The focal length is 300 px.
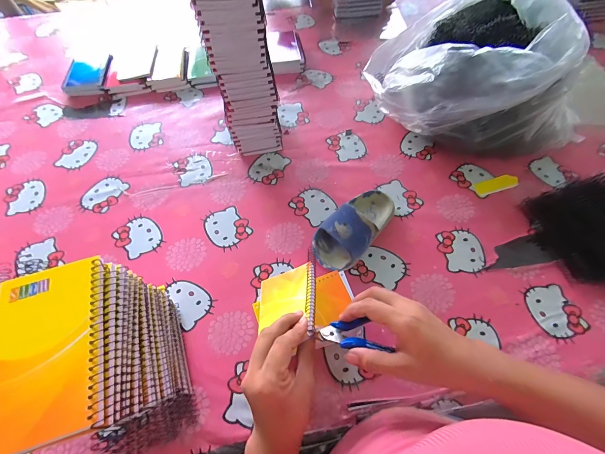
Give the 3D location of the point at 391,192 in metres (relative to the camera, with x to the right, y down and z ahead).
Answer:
(0.171, -0.067, 0.573)

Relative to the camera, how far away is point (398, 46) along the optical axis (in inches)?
26.53

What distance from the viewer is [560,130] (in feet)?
2.032

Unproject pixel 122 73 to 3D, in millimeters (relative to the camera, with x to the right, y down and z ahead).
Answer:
(-439, -375, 730)

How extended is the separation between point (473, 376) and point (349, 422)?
0.633 ft

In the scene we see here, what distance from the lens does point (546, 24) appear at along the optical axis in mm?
498

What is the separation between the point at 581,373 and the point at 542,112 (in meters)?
0.451

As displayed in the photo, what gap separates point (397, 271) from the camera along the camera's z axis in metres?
0.492

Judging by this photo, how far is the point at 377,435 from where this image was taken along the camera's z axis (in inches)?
11.68

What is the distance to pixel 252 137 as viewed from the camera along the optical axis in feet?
1.943

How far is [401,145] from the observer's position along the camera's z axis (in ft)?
2.083

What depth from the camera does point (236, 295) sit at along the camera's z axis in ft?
1.570

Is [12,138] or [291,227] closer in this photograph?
[291,227]

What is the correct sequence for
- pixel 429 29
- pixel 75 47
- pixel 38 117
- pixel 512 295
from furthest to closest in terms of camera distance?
pixel 75 47, pixel 38 117, pixel 429 29, pixel 512 295

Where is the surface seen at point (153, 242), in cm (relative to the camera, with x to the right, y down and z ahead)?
(-26.3, 2.7, 52.9)

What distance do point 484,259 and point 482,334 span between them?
0.413ft

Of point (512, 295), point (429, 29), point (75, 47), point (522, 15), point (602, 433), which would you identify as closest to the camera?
point (602, 433)

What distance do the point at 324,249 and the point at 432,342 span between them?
251 mm

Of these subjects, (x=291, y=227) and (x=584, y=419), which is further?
(x=291, y=227)

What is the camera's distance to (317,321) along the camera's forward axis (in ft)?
1.309

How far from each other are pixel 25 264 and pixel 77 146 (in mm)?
277

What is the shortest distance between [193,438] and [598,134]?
0.977 metres

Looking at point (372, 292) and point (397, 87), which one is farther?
point (397, 87)
